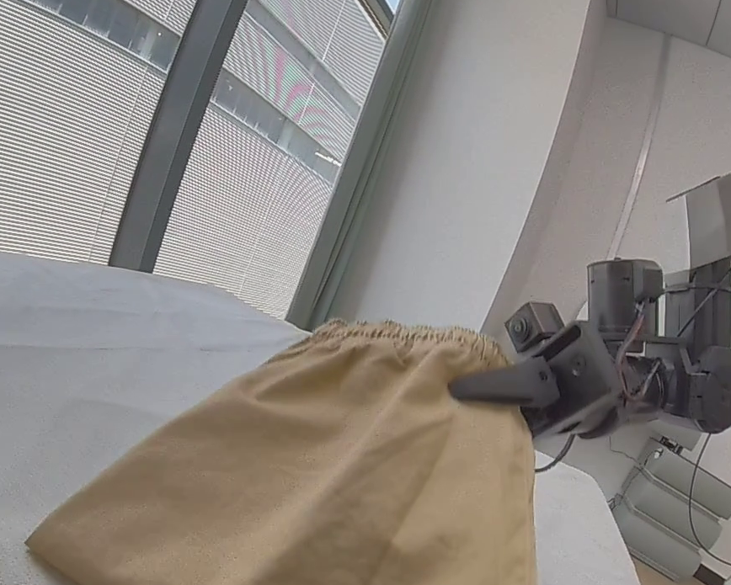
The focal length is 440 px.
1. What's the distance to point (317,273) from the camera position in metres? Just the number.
2.13
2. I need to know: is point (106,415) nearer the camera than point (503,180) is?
yes
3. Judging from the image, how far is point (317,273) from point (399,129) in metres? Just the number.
0.84
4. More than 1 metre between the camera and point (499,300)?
yes
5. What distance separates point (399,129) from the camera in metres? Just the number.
2.24
